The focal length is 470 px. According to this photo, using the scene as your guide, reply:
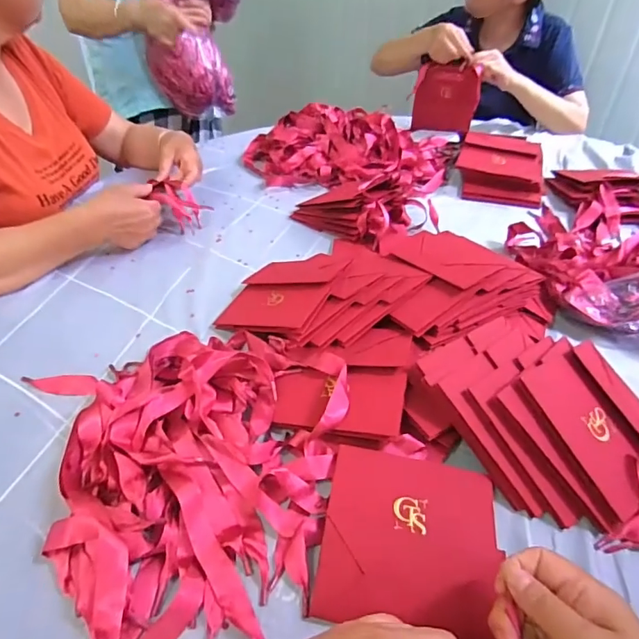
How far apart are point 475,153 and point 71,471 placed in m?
0.832

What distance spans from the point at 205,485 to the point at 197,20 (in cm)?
127.4

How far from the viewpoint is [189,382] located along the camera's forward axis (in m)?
0.463

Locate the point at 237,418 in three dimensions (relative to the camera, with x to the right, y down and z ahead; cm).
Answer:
(-8.1, 9.9, 46.5)

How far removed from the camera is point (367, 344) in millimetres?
503

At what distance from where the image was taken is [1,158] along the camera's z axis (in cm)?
68.2

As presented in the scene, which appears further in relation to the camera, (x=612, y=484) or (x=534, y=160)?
(x=534, y=160)

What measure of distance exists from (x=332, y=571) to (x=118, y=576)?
6.07 inches

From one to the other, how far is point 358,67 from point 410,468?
178.7cm

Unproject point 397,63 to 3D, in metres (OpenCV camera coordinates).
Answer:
(0.196, -0.642, 1.168)

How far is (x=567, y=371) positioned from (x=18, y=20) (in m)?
0.871

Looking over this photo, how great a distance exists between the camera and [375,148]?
35.93 inches

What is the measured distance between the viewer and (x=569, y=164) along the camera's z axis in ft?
3.271

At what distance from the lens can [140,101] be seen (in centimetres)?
137.4

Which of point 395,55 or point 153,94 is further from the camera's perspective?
point 153,94

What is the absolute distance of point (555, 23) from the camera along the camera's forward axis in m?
1.161

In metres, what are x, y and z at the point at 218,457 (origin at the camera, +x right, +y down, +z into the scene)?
(-0.090, 0.122, 0.413)

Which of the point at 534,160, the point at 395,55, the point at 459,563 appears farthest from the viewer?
the point at 395,55

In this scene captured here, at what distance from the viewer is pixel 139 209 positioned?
669 mm

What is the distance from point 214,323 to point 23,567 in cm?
30.0

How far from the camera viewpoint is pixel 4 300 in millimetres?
615

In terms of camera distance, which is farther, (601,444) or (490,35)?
(490,35)

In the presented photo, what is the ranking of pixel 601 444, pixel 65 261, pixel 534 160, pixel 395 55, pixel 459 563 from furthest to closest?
pixel 395 55 → pixel 534 160 → pixel 65 261 → pixel 601 444 → pixel 459 563
